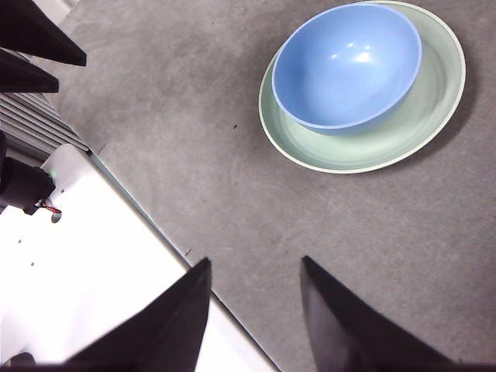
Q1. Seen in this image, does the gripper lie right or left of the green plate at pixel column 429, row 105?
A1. left

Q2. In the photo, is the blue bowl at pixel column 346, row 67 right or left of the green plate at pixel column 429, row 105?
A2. left

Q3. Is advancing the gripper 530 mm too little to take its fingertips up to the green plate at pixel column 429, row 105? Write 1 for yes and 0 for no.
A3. 0

